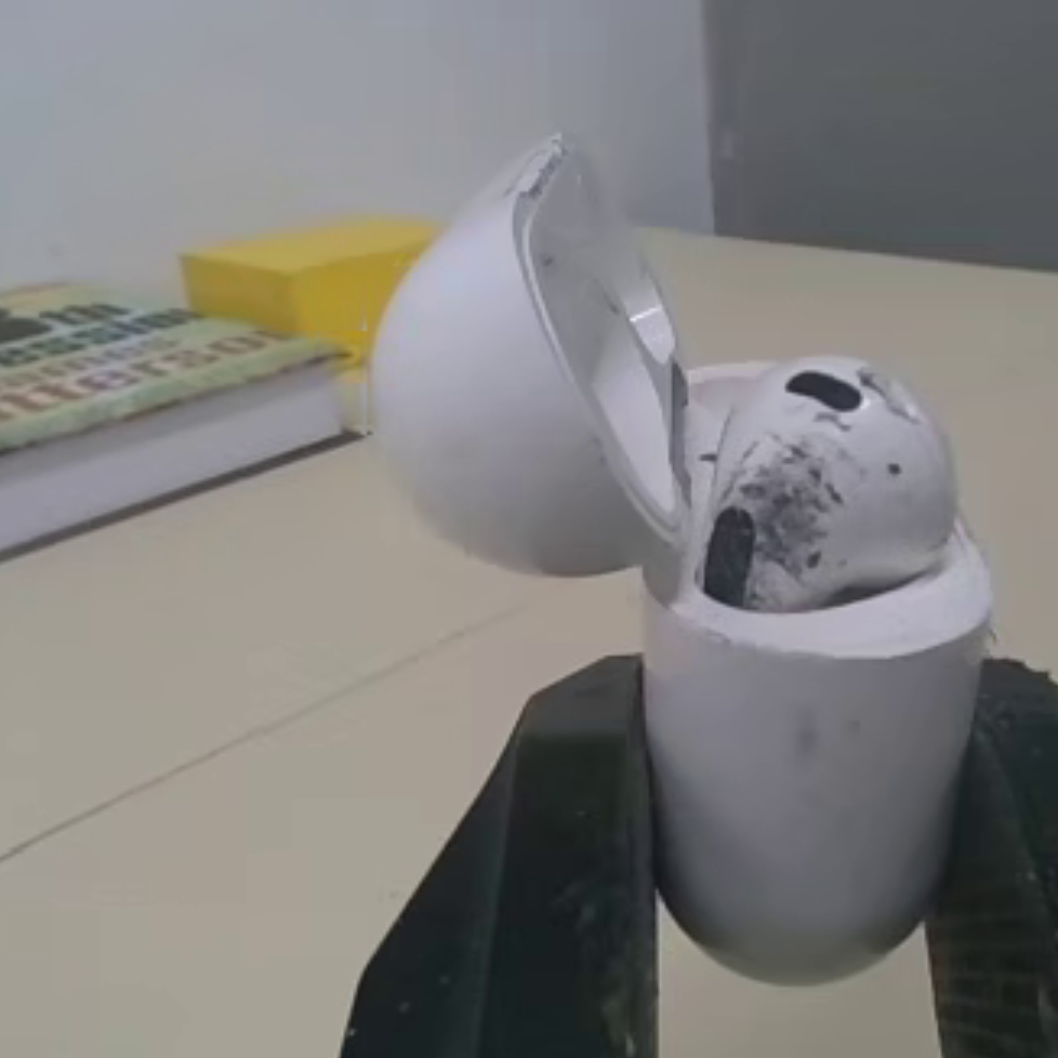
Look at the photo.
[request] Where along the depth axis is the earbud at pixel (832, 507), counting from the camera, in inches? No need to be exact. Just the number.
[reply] 3
